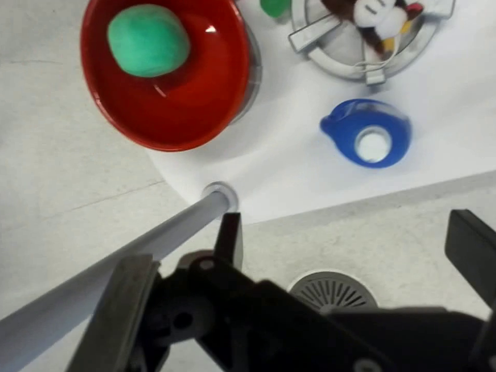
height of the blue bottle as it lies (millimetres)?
105 millimeters
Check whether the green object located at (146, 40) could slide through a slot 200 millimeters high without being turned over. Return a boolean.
true
